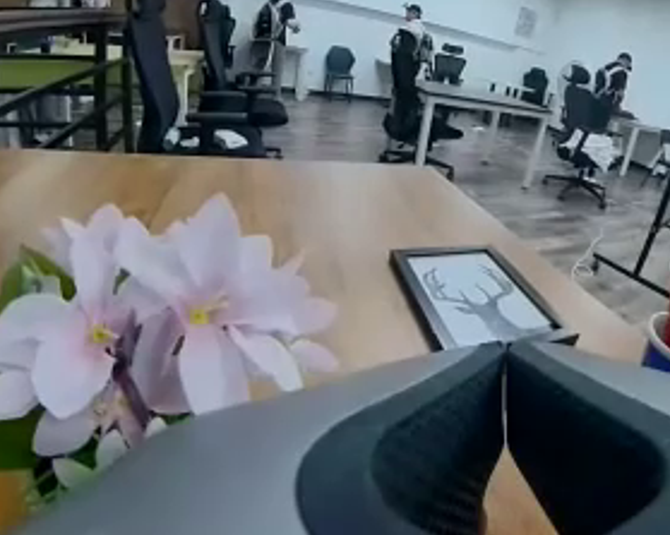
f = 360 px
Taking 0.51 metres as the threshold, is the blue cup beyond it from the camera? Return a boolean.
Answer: false
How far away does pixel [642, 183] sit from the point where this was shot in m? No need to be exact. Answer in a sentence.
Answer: It's roughly 3.3 metres from the lens.
